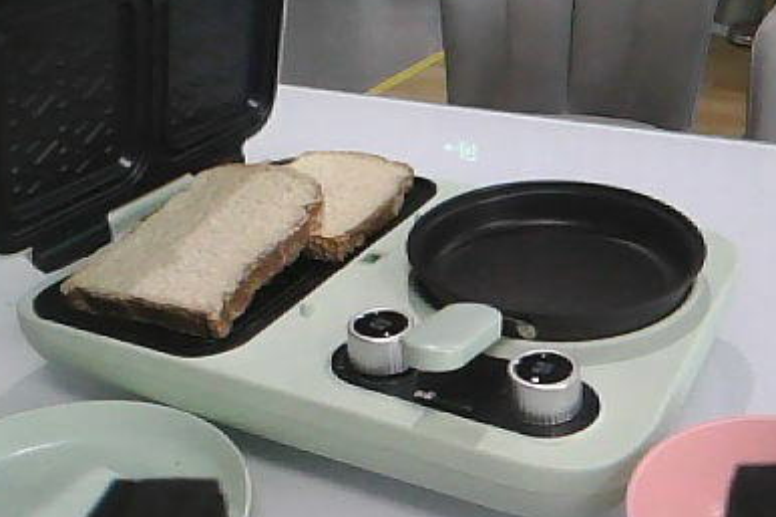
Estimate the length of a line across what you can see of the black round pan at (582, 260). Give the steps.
Real span ≈ 15.5 cm
Opposite edges: (411, 261), (702, 261)
Span in pixels = 702 - 411 = 291 px
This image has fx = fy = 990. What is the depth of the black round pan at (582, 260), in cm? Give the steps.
Distance from the camera = focal length · real span / span in pixels = 990 · 15.5 / 291 = 52.7 cm
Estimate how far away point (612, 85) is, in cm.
180.7
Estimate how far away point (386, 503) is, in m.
0.473
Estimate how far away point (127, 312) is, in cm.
51.7
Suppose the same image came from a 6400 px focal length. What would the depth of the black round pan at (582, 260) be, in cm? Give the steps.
Distance from the camera = focal length · real span / span in pixels = 6400 · 15.5 / 291 = 340.9 cm
